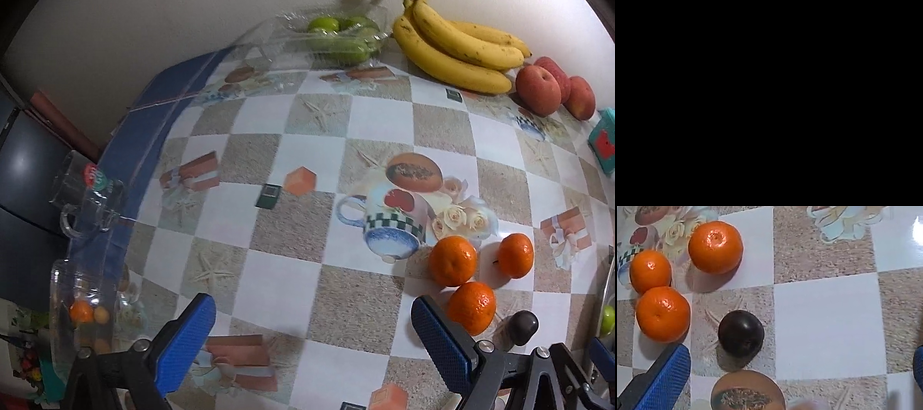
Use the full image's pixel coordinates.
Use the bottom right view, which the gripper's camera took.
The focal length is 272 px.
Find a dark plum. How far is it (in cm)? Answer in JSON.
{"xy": [740, 332], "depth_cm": 15.0}
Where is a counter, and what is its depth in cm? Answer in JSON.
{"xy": [823, 318], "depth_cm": 16.1}
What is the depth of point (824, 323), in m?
0.160
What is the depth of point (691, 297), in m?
0.193
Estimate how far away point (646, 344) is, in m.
0.191
